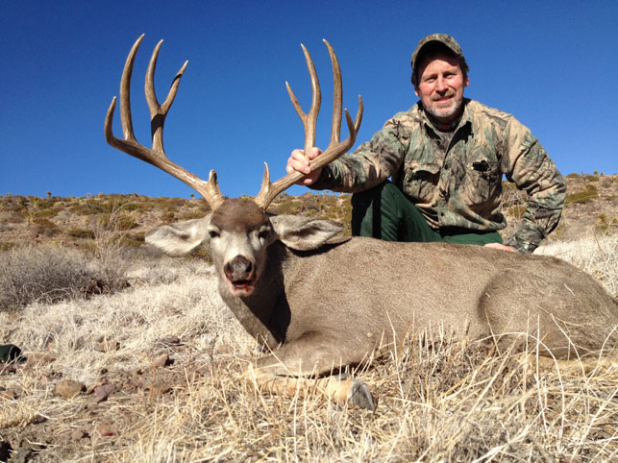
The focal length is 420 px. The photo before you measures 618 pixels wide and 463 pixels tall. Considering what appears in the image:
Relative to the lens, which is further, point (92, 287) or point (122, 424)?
point (92, 287)

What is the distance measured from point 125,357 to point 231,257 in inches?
78.0

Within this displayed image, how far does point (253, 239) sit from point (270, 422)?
1621 millimetres

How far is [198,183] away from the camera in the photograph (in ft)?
12.5

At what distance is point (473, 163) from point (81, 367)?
4810 millimetres

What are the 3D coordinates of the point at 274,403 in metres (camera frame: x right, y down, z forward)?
(-0.19, 0.94, 2.31)

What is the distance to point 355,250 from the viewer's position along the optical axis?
390cm

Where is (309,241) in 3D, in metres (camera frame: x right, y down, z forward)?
(0.01, 0.09, 3.81)

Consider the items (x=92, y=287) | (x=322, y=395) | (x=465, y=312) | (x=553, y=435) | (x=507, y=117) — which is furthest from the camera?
(x=92, y=287)

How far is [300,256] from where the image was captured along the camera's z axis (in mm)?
3906

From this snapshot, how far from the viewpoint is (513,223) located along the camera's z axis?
11.0m

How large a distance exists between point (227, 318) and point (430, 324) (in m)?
2.71

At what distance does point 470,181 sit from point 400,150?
93 centimetres

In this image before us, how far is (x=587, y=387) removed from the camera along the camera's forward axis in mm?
2295

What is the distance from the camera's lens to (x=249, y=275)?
3078 mm

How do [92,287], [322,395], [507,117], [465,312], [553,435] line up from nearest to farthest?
[553,435] < [322,395] < [465,312] < [507,117] < [92,287]

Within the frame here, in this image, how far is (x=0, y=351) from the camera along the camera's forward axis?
14.0 feet

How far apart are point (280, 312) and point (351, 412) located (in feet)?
4.46

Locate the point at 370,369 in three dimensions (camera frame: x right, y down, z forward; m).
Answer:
(0.46, 1.03, 3.15)

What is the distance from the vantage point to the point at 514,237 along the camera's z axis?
508 centimetres

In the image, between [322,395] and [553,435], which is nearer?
[553,435]

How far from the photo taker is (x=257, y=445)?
204cm

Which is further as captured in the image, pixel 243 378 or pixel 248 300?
pixel 248 300
